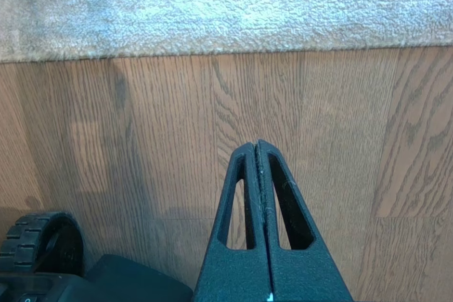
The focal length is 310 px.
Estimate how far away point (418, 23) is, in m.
0.39
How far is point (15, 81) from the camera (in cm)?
45.3
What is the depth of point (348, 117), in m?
0.45
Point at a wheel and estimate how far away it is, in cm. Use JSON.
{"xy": [42, 248], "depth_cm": 45.0}
